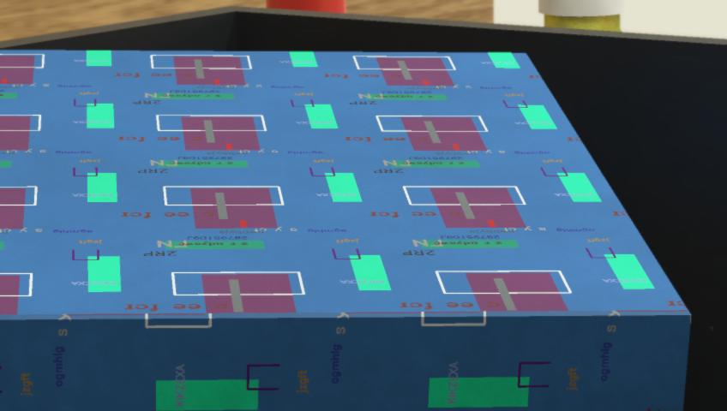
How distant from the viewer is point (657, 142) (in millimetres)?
729

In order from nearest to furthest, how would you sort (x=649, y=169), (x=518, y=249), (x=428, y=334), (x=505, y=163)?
(x=428, y=334)
(x=518, y=249)
(x=505, y=163)
(x=649, y=169)

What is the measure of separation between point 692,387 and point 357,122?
0.169 m

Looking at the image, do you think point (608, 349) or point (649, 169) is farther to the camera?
point (649, 169)

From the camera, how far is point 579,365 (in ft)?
1.667

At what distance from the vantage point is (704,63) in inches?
28.18

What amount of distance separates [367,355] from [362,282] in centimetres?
2.0

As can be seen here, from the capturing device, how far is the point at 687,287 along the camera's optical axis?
2.400 ft

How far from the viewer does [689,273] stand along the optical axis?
73.0cm

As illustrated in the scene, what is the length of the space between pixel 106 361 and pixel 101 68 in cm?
18.1

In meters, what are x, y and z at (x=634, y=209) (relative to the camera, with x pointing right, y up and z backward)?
(0.082, -0.001, -0.738)

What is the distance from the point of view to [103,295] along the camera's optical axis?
50.3cm

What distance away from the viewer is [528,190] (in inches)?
22.73

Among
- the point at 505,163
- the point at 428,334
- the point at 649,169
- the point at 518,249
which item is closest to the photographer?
the point at 428,334

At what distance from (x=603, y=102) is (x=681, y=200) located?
0.039m

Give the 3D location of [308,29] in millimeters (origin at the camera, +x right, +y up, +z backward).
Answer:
(-18, 58, -801)

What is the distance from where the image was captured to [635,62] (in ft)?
2.393

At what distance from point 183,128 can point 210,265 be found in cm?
9.9

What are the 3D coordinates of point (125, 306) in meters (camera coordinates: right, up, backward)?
(-0.049, -0.021, -0.498)

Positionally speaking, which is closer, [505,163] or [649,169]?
[505,163]

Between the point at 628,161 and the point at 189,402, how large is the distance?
10.55 inches

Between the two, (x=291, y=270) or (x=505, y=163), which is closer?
(x=291, y=270)

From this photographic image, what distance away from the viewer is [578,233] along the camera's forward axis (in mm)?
550
